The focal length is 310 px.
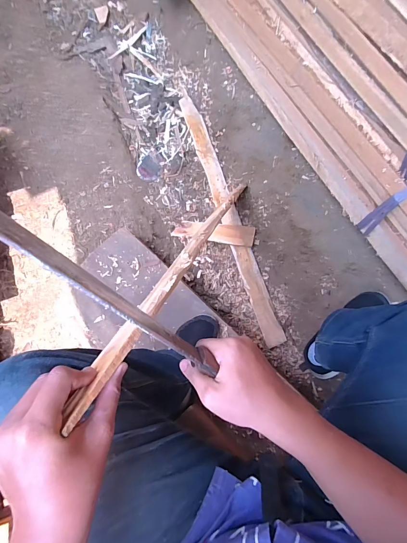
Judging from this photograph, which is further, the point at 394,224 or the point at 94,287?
the point at 394,224

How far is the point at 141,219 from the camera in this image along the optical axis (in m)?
0.952

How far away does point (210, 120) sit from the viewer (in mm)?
1008

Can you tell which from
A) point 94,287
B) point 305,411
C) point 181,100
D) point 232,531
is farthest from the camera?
point 181,100

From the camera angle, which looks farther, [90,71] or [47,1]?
[47,1]

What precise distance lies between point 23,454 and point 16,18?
1.657 metres

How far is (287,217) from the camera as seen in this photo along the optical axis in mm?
889

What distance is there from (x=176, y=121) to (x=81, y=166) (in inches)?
13.69

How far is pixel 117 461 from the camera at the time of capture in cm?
33.4

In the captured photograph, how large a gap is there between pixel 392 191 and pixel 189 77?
0.789 meters

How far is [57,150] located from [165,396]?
89.6 centimetres

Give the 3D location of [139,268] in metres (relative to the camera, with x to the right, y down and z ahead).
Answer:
(-0.168, -0.008, 0.801)

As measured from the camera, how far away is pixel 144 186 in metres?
1.015

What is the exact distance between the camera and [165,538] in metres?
0.342

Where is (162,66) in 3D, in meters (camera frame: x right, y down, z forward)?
(-0.144, -0.728, 1.085)

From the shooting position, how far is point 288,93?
0.745 m

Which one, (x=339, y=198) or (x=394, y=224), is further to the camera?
(x=339, y=198)

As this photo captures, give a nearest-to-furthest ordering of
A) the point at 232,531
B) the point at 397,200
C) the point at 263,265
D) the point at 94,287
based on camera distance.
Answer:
the point at 94,287
the point at 232,531
the point at 397,200
the point at 263,265

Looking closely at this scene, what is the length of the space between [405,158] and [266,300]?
18.97 inches

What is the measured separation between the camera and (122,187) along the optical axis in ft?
3.232

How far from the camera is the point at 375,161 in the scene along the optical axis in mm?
623

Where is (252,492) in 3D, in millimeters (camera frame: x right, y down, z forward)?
(59, 264, 365)

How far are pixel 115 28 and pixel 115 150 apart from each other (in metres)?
0.551
